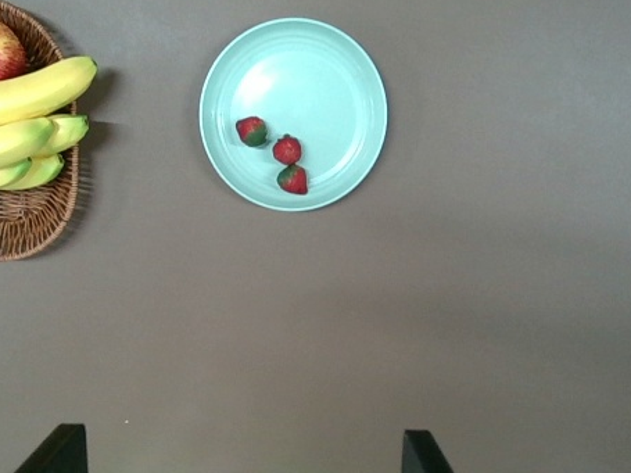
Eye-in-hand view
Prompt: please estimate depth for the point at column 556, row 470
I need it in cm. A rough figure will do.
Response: 70 cm.

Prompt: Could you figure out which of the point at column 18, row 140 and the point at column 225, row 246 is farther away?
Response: The point at column 225, row 246.

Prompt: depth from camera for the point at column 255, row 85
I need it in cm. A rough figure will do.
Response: 58 cm.

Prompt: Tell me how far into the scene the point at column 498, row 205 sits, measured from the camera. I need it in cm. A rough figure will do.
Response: 62 cm.

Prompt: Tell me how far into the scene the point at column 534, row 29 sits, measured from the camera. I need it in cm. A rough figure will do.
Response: 59 cm.

